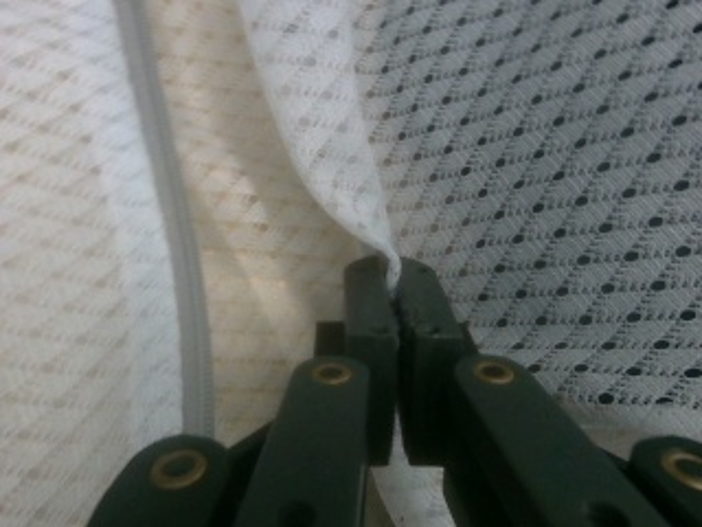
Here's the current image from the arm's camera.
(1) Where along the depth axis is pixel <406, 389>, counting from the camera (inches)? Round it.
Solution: 3 in
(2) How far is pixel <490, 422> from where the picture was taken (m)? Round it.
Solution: 0.06 m
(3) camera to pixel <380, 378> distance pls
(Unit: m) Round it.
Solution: 0.08 m
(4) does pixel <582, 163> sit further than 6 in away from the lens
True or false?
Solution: False
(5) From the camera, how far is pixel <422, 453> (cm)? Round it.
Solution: 8 cm
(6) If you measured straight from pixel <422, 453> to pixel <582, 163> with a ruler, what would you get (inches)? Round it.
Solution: 3 in
